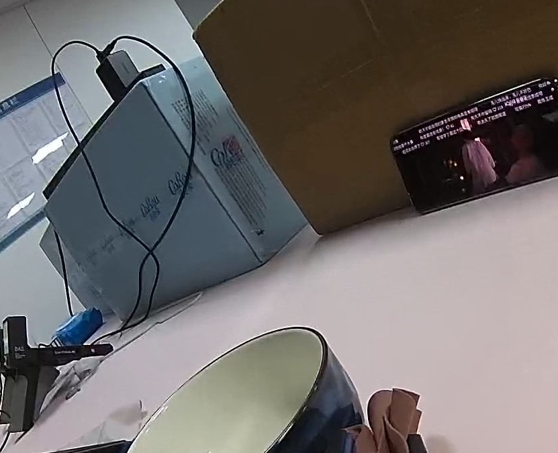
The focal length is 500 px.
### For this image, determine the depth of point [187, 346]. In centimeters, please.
I'd say 53.6 centimeters.

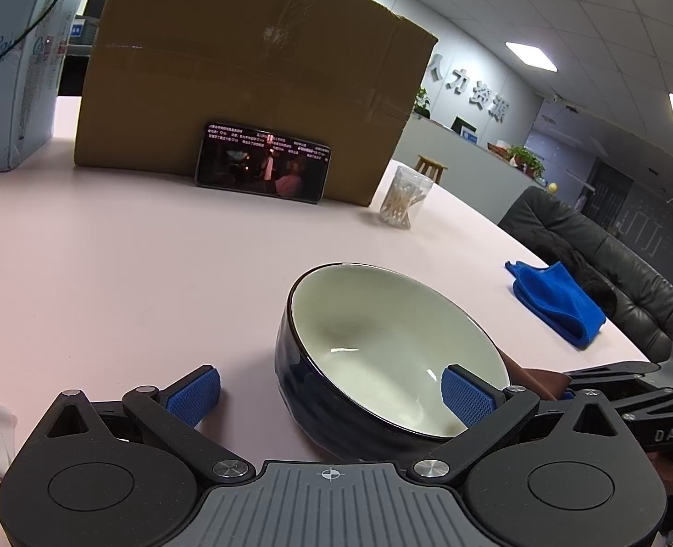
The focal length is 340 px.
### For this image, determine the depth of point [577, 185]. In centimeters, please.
I'd say 446.5 centimeters.

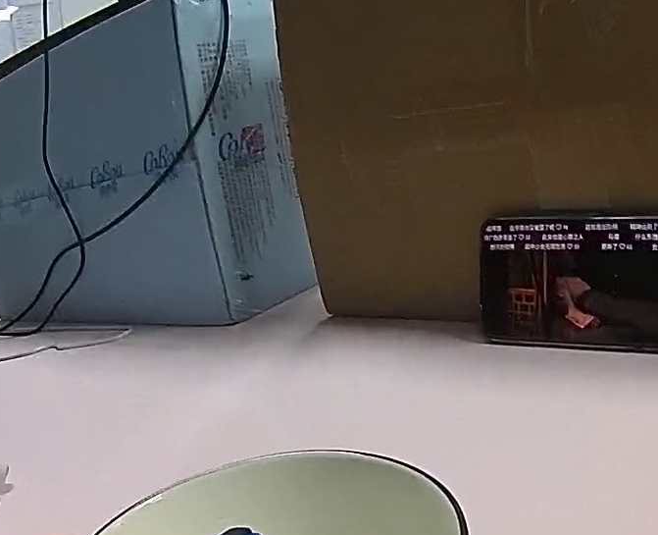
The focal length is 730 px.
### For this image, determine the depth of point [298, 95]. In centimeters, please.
I'd say 54.9 centimeters.

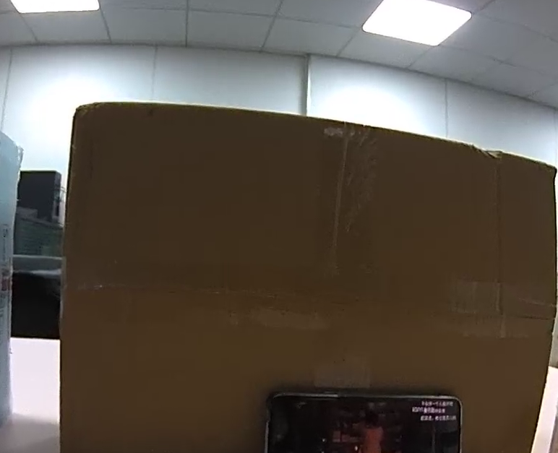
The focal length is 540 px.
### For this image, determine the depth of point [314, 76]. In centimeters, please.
I'd say 418.2 centimeters.

